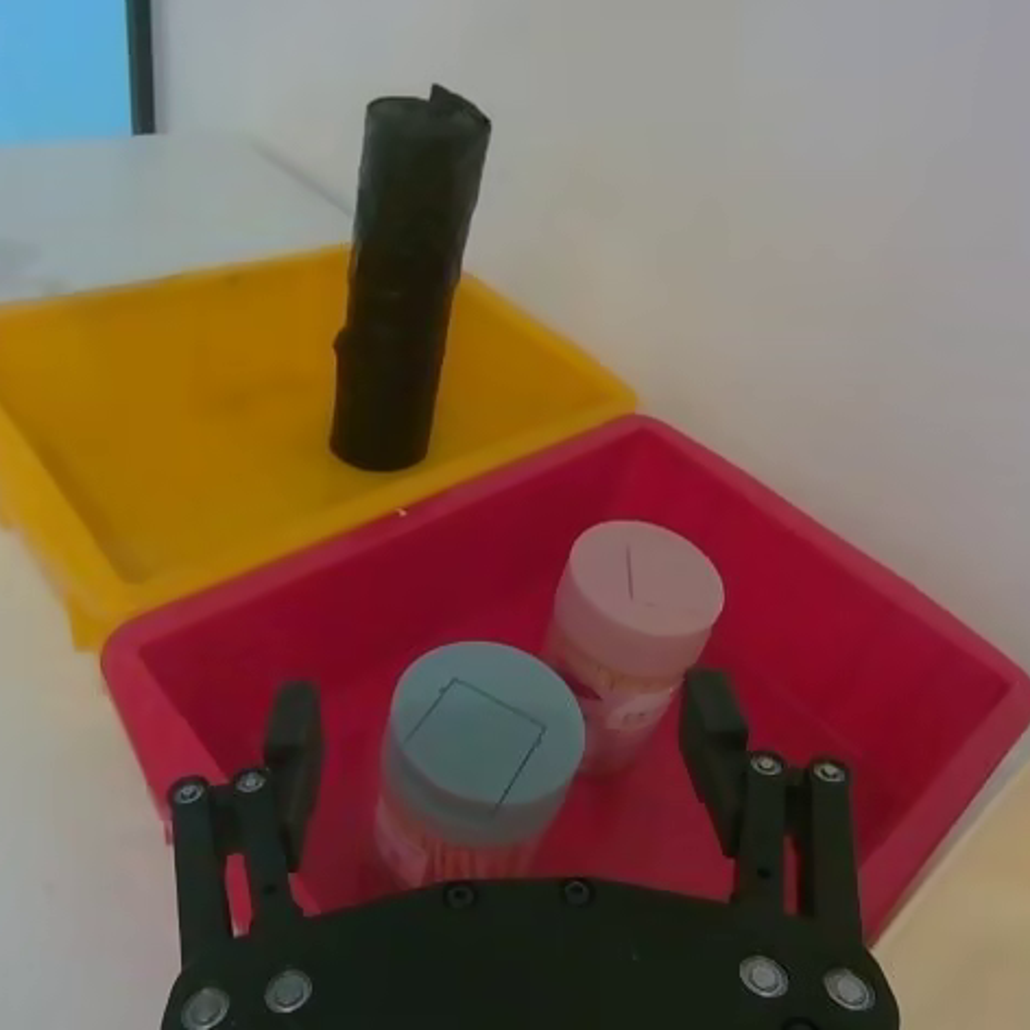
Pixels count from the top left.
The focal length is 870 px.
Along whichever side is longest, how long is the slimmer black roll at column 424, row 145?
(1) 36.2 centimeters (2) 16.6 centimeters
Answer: (2) 16.6 centimeters
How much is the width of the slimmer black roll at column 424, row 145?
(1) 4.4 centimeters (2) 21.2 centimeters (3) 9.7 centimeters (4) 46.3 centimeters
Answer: (1) 4.4 centimeters
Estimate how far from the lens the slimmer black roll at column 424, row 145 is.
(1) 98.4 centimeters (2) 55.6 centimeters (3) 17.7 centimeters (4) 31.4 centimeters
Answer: (4) 31.4 centimeters
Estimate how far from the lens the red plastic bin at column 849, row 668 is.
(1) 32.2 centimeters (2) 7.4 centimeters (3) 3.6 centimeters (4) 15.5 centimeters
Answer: (1) 32.2 centimeters
